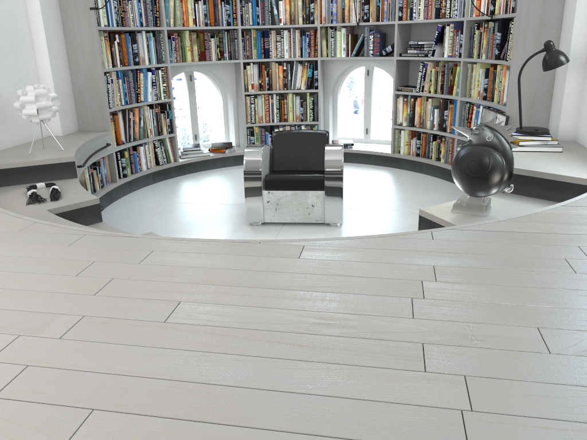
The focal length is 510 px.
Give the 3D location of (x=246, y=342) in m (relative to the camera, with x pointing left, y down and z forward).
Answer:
(0.14, 0.40, 1.46)

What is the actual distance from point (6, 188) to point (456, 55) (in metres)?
4.25

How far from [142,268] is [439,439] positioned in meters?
1.27

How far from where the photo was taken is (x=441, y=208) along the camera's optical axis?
3.06 m

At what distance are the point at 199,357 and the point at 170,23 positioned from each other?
16.1 feet

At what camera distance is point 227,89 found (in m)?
6.48

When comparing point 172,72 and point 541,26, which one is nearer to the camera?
point 541,26

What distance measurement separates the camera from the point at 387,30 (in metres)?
6.01

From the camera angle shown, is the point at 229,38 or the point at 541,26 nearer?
the point at 541,26

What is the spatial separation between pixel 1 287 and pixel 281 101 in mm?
4862

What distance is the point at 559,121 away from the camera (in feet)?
13.1

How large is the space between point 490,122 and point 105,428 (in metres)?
2.44

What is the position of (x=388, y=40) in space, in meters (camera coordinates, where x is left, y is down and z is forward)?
(-1.13, -1.95, 6.04)

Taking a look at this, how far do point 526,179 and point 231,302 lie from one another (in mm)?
2323

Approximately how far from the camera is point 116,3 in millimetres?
4981

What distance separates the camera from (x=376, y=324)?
153cm

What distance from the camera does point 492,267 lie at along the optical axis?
1884 mm

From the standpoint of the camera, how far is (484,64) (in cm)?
490

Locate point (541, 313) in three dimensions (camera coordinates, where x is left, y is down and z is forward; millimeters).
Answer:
(-766, 335, 1570)

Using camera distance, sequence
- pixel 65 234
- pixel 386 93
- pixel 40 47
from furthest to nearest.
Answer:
pixel 386 93 > pixel 40 47 > pixel 65 234

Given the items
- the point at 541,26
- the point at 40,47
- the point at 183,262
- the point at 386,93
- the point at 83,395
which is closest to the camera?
the point at 83,395

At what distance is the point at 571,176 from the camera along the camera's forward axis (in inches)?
119
